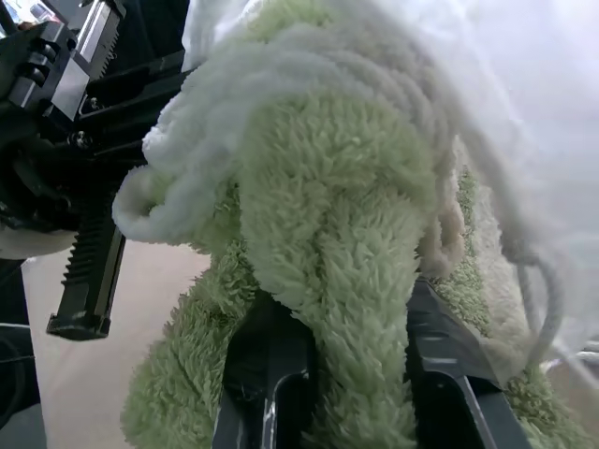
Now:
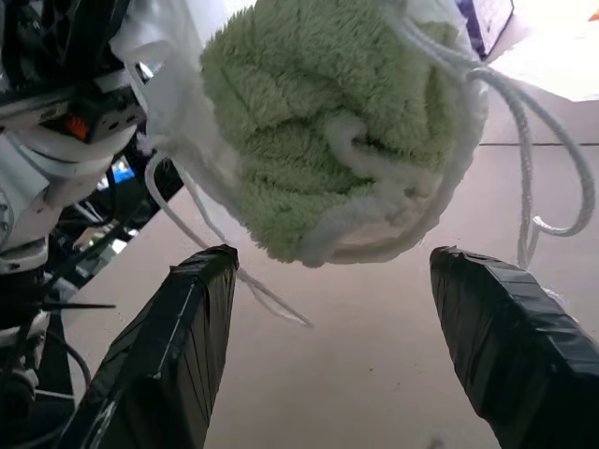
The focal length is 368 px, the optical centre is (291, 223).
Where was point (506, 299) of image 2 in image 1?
on the gripper
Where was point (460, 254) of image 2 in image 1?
on the gripper
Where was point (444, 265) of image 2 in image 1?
on the gripper
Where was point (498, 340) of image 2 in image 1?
on the gripper
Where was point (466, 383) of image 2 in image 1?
on the gripper
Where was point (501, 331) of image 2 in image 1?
on the gripper
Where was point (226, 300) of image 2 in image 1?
on the gripper
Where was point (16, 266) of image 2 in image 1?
out of view
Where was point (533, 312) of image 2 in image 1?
on the gripper
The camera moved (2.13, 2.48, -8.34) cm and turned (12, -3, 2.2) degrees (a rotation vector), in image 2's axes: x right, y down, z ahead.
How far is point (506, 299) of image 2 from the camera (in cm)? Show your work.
In image 1: it moves with the camera, so can't triangulate
Depth by eye: about 6.6 cm
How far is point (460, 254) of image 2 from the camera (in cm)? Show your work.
In image 1: it moves with the camera, so can't triangulate
Depth by eye: about 8.9 cm
